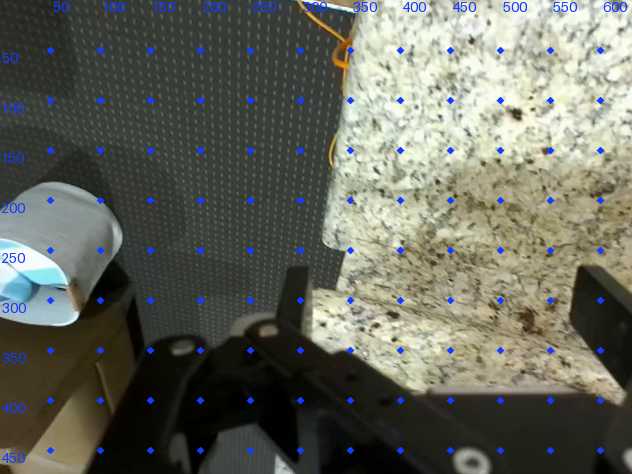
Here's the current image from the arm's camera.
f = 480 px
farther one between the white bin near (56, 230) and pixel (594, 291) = the white bin near (56, 230)
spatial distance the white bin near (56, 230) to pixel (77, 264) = 0.119 meters
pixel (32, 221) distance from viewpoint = 1.516 meters
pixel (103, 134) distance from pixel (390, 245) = 1.328 meters
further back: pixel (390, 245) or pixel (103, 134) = pixel (103, 134)
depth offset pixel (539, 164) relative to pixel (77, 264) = -1.142 meters
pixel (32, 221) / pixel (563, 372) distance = 1.556 meters
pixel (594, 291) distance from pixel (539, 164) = 0.272 meters
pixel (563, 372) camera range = 0.362 meters
